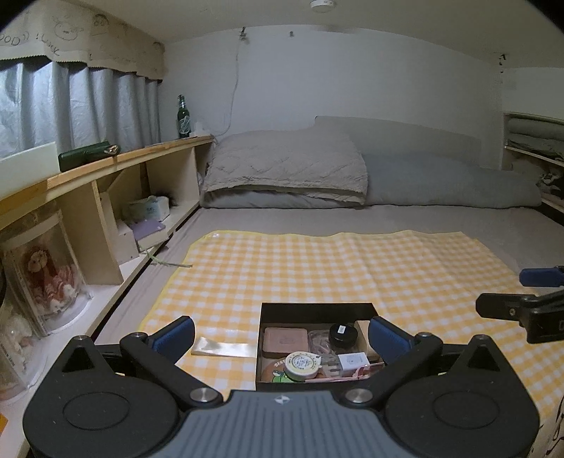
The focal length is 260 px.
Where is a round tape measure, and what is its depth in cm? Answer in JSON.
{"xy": [301, 365], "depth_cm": 36.3}
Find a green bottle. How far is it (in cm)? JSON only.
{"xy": [182, 118], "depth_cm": 121.0}
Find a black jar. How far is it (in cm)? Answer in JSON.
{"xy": [342, 333], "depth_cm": 41.9}
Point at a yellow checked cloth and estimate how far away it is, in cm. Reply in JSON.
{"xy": [317, 264], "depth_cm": 70.9}
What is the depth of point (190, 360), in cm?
38.6
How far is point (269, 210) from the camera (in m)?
1.104
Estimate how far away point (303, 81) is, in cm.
118.6
